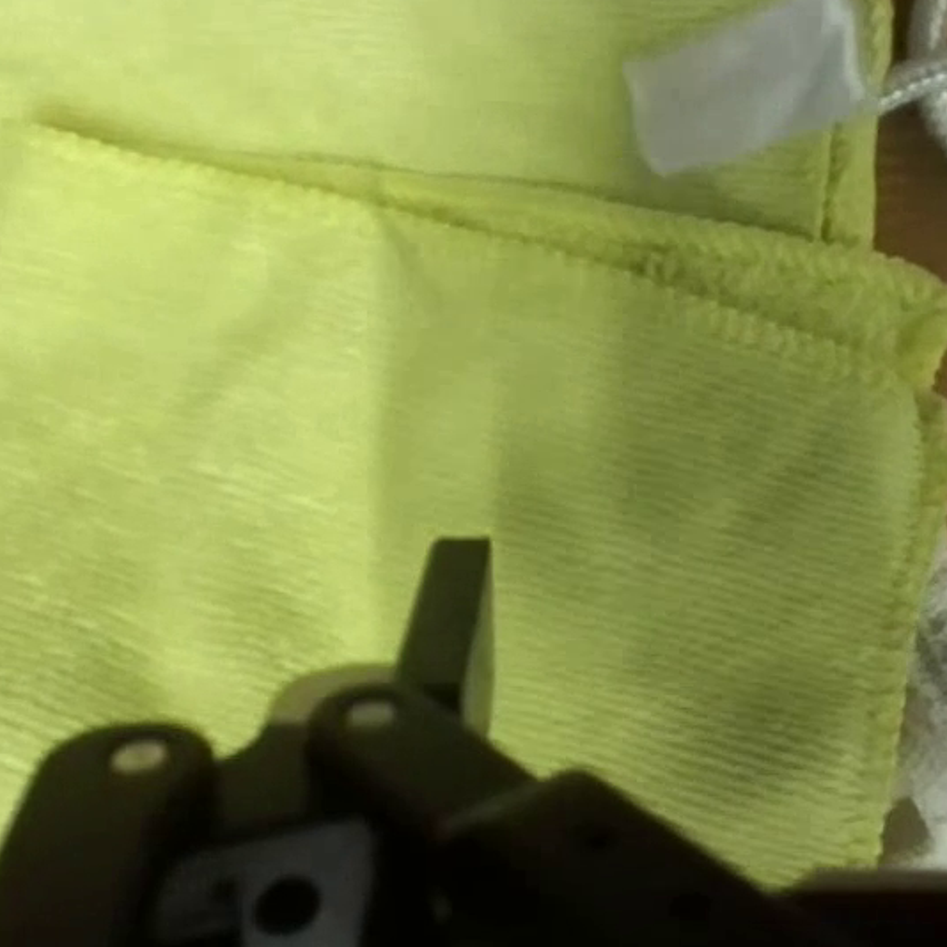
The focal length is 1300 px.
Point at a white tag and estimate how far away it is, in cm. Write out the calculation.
Position in the image: (752, 75)
Edge pixels: (634, 126), (856, 41)
Span in pixels = √((856 − 634)² + (126 − 41)²) = 238 px
Actual span ≈ 3.3 cm
Distance from the camera = focal length × actual span ÷ span in pixels = 1300 × 3.3 ÷ 238 = 18.0 cm
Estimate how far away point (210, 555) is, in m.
0.196
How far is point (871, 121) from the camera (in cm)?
18.8
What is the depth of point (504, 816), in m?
0.093
